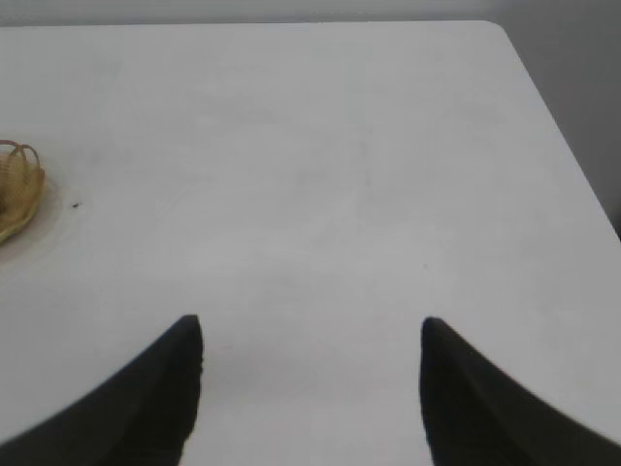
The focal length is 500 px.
Prompt: Check whether the distance from the camera to the surface at (82, 409) is below 20 cm.
Response: yes

Prompt: From the camera, how far is the surface at (504, 202)?
Response: 45.2 cm

Prompt: Need depth of the surface at (98, 335) from the camera.
Response: 36.8 cm

Prompt: what's the real distance the surface at (82, 409) to the surface at (325, 342)
Response: 29.1 cm

Prompt: Verify: the surface at (420, 193) has smaller depth from the camera than the surface at (325, 342).
Response: no

